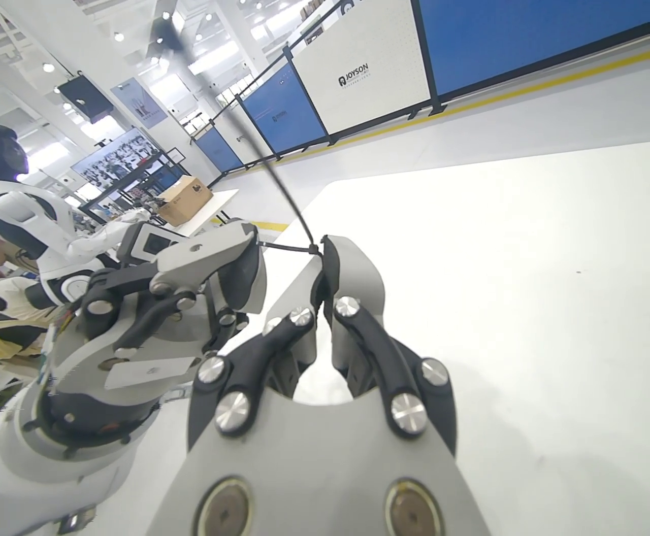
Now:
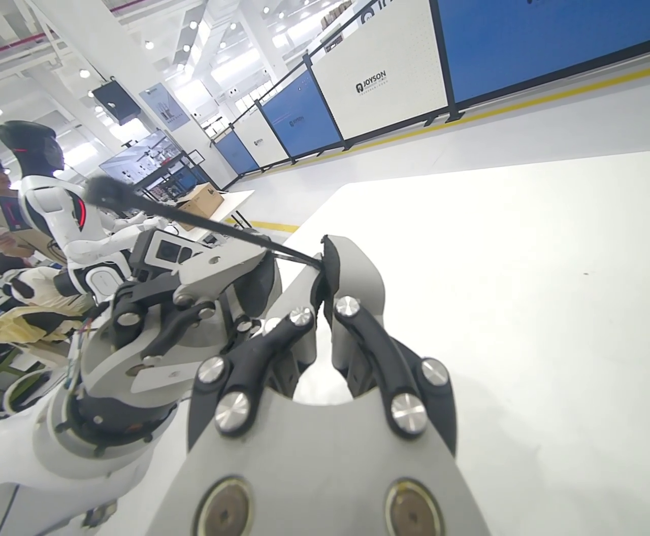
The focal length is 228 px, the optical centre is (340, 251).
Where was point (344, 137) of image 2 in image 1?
[329, 131]
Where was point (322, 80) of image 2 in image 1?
[303, 73]
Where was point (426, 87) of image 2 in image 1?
[408, 80]
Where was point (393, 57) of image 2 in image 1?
[376, 49]
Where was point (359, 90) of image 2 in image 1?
[342, 83]
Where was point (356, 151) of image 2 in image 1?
[341, 145]
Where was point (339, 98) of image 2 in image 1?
[322, 91]
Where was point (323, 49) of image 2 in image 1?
[303, 42]
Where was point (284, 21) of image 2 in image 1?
[262, 12]
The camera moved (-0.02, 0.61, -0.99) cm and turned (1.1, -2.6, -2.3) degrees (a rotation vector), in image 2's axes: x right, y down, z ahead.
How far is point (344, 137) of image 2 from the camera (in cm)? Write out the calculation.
Match in image 1: (329, 131)
Lens distortion: small
Corrected for the turn = (329, 131) rotated by (-1.1, 2.6, 2.3) degrees = (344, 136)
Parallax in y = 136 − 137 = -1 px, too small to triangulate
Estimated depth ≈ 301.8 cm
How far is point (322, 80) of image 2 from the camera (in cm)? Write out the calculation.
Match in image 1: (303, 73)
Lens distortion: small
Corrected for the turn = (303, 73) rotated by (-1.1, 2.6, 2.3) degrees = (321, 80)
Parallax in x = 321 − 322 = -1 px, too small to triangulate
Estimated depth ≈ 257.6 cm
